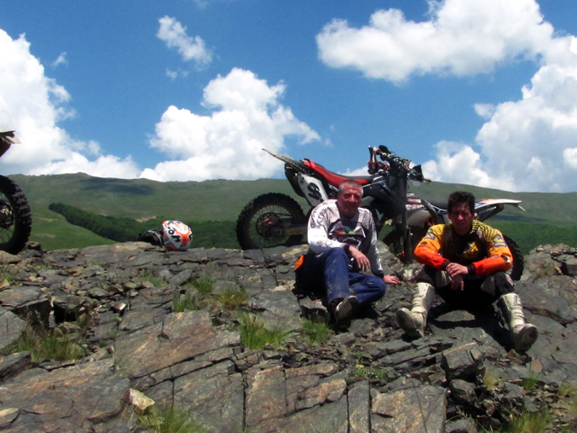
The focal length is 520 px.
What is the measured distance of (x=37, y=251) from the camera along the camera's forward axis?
9557 millimetres

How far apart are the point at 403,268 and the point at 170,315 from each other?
4.56m

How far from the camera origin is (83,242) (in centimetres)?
2858

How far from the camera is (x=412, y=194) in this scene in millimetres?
9760

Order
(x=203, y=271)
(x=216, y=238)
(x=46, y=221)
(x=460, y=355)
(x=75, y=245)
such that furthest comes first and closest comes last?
(x=46, y=221), (x=75, y=245), (x=216, y=238), (x=203, y=271), (x=460, y=355)

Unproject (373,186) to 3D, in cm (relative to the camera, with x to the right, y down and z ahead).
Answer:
(158, -56, 947)

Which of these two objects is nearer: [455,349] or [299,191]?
[455,349]

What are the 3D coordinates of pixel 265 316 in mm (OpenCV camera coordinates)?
(-273, 1220, 6360)

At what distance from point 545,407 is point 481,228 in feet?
7.77

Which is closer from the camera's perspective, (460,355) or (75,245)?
(460,355)

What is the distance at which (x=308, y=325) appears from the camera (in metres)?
5.95

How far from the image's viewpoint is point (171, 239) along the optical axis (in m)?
10.4

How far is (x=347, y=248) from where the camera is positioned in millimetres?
6486

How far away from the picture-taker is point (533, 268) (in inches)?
454

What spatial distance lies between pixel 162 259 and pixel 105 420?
5.61 meters

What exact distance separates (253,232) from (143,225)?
3541 centimetres

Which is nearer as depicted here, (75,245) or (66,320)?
(66,320)

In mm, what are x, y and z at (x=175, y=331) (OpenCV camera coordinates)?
(-1211, 1234, 5689)

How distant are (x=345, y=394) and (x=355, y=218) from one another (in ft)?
9.78

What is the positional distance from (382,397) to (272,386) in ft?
3.22

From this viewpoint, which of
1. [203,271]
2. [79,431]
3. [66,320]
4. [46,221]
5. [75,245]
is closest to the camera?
[79,431]

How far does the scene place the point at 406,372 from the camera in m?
4.75

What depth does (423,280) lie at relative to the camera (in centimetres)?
615
